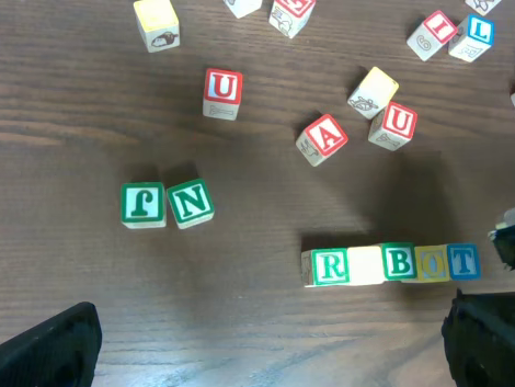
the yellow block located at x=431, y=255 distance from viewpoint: 29.5 cm
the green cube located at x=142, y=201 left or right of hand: left
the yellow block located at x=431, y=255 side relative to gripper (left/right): right
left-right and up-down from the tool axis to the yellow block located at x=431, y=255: 13.5 cm to the right; 10.1 cm down
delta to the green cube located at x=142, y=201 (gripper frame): 9.2 cm to the left; 4.5 cm down; 16.3 cm forward
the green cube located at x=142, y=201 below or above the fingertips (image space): above
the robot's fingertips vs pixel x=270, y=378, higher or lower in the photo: higher
